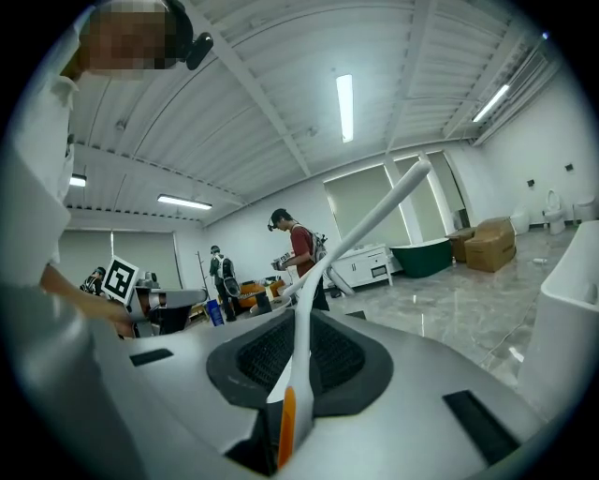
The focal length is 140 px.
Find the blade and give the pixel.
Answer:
(375, 215)

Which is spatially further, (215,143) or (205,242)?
(205,242)

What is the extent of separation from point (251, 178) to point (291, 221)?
206.0cm

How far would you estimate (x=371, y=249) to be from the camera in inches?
97.39

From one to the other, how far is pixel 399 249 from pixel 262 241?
3.164 m

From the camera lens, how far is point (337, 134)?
218.6 cm

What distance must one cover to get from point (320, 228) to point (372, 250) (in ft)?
4.252

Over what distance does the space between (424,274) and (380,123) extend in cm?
290.6

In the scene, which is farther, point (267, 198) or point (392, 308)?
point (267, 198)

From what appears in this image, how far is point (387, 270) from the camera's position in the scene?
7.843ft

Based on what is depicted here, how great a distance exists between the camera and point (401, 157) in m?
2.725

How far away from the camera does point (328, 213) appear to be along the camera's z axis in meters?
3.265

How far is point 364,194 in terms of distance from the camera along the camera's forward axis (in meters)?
3.053

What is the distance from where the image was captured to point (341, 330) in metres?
0.081

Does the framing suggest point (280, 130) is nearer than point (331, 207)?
Yes

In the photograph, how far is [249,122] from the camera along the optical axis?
5.008ft

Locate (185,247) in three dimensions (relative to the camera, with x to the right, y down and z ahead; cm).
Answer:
(-351.2, 17.2, 356.1)

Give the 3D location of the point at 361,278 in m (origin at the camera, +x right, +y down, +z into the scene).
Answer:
(1.138, 0.718, 2.535)
